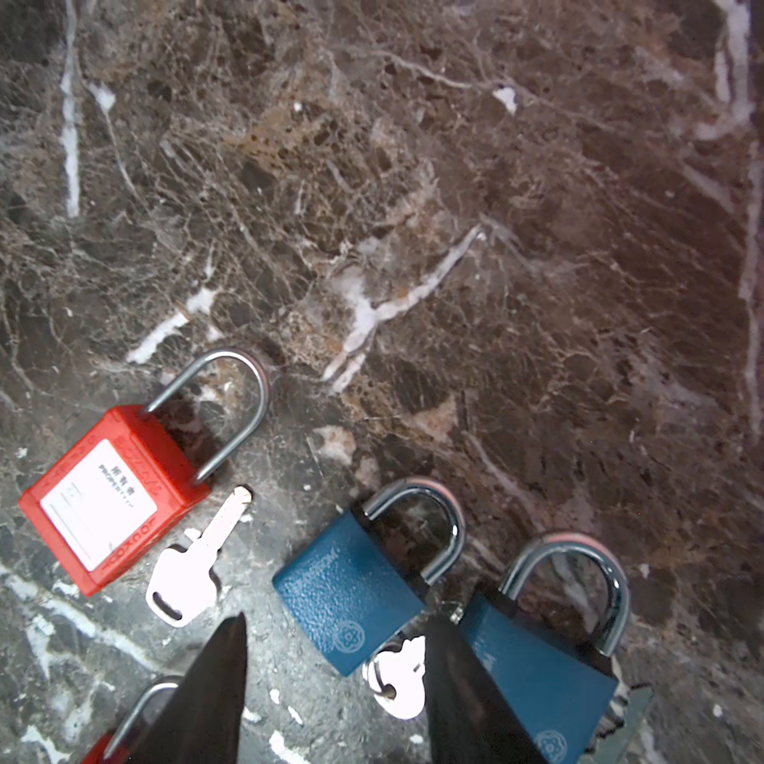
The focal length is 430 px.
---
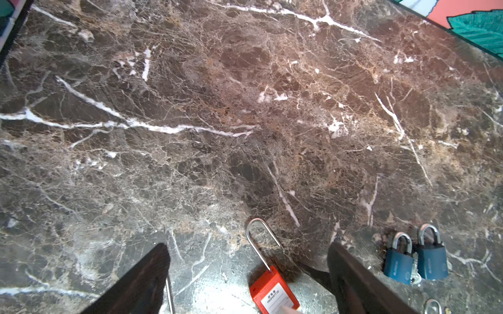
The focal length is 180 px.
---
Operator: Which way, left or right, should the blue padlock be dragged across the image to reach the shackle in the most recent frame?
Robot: left
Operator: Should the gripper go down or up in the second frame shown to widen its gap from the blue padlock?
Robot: up
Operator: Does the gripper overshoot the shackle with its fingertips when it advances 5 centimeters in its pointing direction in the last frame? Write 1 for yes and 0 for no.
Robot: 0
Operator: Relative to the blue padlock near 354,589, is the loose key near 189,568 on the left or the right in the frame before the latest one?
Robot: left
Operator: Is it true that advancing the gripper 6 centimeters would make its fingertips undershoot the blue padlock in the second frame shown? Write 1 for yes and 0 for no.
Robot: 1
